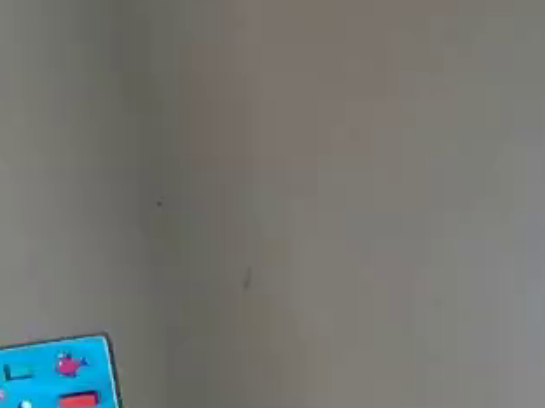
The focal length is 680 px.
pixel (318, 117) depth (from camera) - 0.574 m
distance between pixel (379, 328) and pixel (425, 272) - 0.061 m
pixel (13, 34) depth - 0.582 m
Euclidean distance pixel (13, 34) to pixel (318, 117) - 0.274 m
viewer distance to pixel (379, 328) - 0.575 m
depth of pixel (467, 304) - 0.572 m
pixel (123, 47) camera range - 0.579 m
